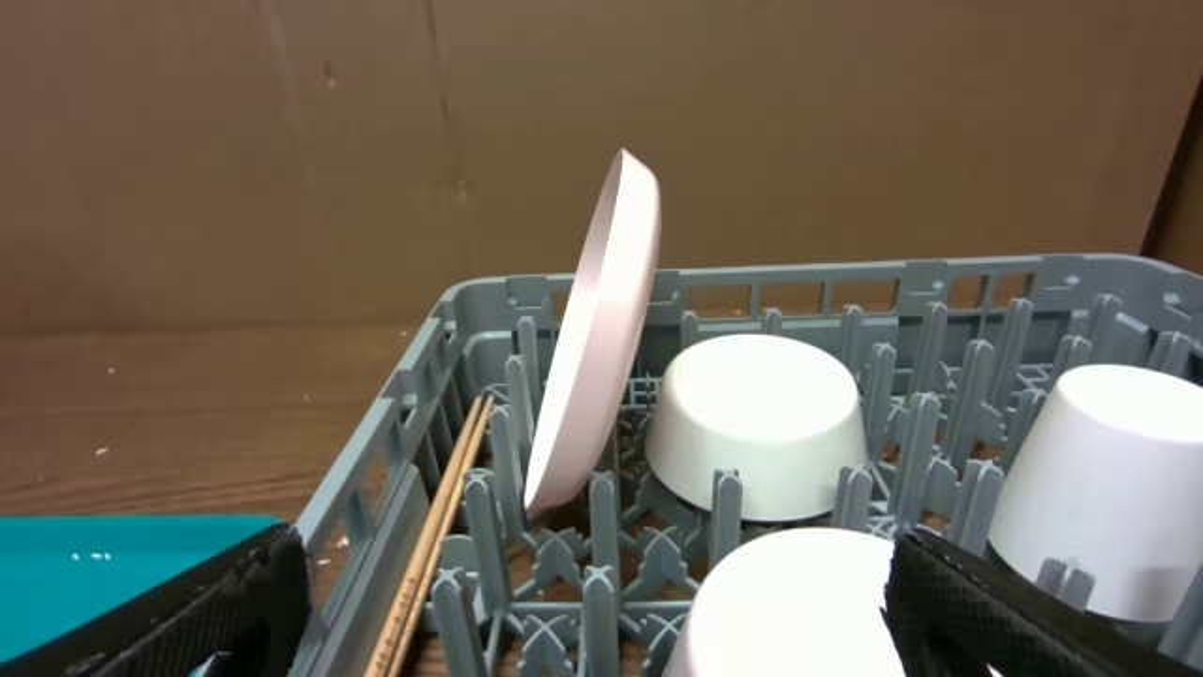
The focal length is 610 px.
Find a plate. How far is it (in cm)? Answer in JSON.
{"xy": [600, 322], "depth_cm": 22.6}
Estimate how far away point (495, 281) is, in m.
0.444
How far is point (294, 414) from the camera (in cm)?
48.6
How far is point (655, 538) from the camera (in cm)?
29.6
